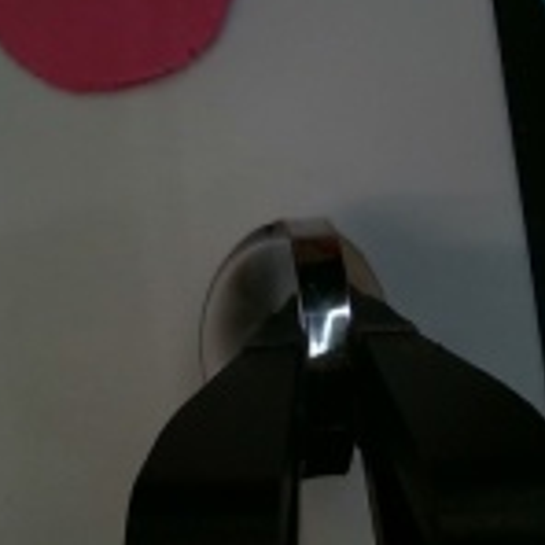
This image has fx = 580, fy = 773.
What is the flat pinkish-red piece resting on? It is resting on a pale, flat surface.
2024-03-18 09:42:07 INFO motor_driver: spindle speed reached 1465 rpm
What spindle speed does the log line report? The log line reports a spindle speed of 1465 rpm.
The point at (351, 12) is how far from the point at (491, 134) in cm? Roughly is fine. The point at (491, 134) and the point at (351, 12) sit about 6 centimetres from each other.
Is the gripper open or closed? The gripper looks mostly closed, with its jaws around the shiny metal strip.
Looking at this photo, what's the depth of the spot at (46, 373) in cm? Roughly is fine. The spot at (46, 373) lies at roughly 20 centimetres from the camera.
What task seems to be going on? Gripping a shiny metal object
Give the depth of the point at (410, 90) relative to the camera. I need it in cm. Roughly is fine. From the viewpoint of this photo, the point at (410, 90) is 20 centimetres away.
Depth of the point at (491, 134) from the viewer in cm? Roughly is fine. From the viewpoint of this photo, the point at (491, 134) is 20 centimetres away.
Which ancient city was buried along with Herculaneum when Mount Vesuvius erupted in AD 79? Pompeii was buried along with Herculaneum in that eruption.
